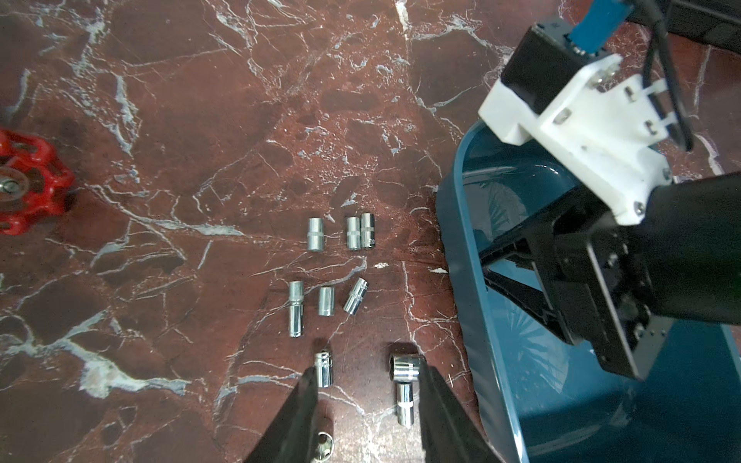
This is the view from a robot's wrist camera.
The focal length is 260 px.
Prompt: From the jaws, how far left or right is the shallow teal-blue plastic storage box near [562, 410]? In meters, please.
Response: Right by 0.152 meters.

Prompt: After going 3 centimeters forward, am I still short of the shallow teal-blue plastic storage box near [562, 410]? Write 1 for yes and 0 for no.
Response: 1

